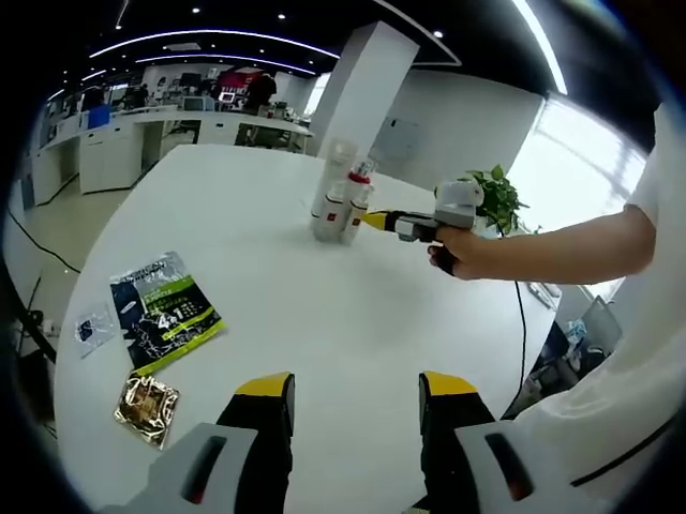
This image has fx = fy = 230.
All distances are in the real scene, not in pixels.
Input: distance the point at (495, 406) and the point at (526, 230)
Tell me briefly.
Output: Just about 2.28 metres.
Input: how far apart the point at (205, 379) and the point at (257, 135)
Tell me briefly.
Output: Around 3.33 metres, point to point.
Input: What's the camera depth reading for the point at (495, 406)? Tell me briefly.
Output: 0.24 metres, roughly.
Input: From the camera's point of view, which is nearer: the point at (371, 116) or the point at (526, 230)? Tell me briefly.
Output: It looks like the point at (526, 230) is nearer.
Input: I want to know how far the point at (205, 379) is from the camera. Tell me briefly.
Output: Its depth is about 0.16 metres.
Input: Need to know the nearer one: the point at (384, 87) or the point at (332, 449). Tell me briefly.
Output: The point at (332, 449), I think.
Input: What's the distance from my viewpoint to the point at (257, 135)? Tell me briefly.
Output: It's 2.54 metres away.
